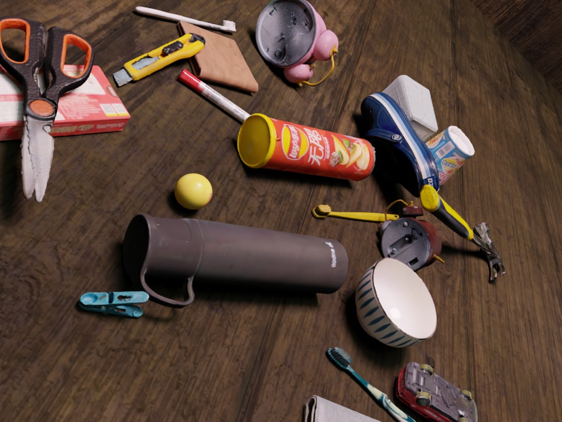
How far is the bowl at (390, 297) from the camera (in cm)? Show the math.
Edges: (394, 258), (394, 347)
Real span parallel to the image plane ≈ 11.5 cm
Apparent span = 347 − 258 = 89 px
Focal length ≈ 540 px
Depth = focal length × real span / apparent span = 540 × 11.5 / 89 = 69.8 cm
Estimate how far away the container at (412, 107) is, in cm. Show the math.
Edges: (395, 79), (437, 130)
Real span parallel to the image plane ≈ 13.4 cm
Apparent span = √((437 − 395)² + (130 − 79)²) = 66 px
Depth = focal length × real span / apparent span = 540 × 13.4 / 66 = 109.6 cm
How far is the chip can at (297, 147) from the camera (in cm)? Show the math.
Edges: (237, 137), (375, 164)
Real span parallel to the image plane ≈ 20.3 cm
Apparent span = √((375 − 237)² + (164 − 137)²) = 141 px
Depth = focal length × real span / apparent span = 540 × 20.3 / 141 = 77.7 cm
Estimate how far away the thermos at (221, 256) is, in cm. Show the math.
Edges: (121, 254), (347, 274)
Real span parallel to the image plane ≈ 24.3 cm
Apparent span = √((347 − 121)² + (274 − 254)²) = 227 px
Depth = focal length × real span / apparent span = 540 × 24.3 / 227 = 57.8 cm
